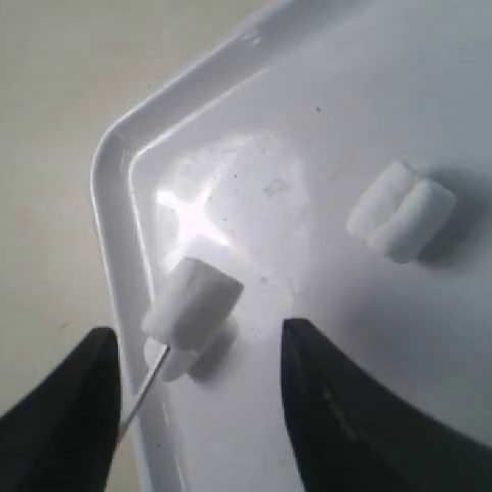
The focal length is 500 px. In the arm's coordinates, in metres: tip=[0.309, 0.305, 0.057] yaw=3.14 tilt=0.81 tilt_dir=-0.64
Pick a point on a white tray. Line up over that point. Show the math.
White tray: at (240, 169)
Where the gripper would land: (322, 340)
Gap right in the picture ~ -0.035 m
Gap up in the picture ~ 0.063 m
Picture right, in the arm's axes = (cos(yaw), sin(yaw)) = (cos(3.14), sin(3.14)) = (-1.000, 0.002)
Picture up, in the arm's axes = (-sin(yaw), cos(yaw)) = (-0.002, -1.000)
Move = gap right * picture right + gap up * picture up = -0.035 * (-1.000, 0.002) + 0.063 * (-0.002, -1.000) = (0.035, -0.063) m
Target = tip + move = (0.309, 0.305) + (0.035, -0.063) = (0.344, 0.242) m
Length of the move = sqrt(0.035**2 + (-0.063)**2) = 0.072 m
Lined up before moving (within 0.02 m)? 0.072 >= 0.02, so no
